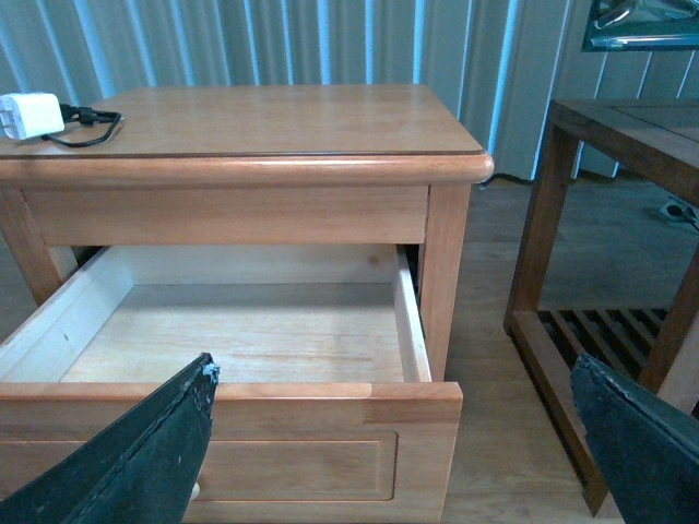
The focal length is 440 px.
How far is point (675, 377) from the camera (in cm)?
44.8
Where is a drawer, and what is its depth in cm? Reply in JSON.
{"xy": [335, 426], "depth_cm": 27.7}
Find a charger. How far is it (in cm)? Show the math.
Location: (30, 115)
Opposite edges: (32, 93), (32, 137)
Size in pixels = 137 - 93 = 44 px
Physical size ≈ 3.9 cm
Depth = focal length × physical size / size in pixels = 440 × 3.9 / 44 = 39.0 cm
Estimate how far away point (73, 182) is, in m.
0.381
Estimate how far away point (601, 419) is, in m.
0.088
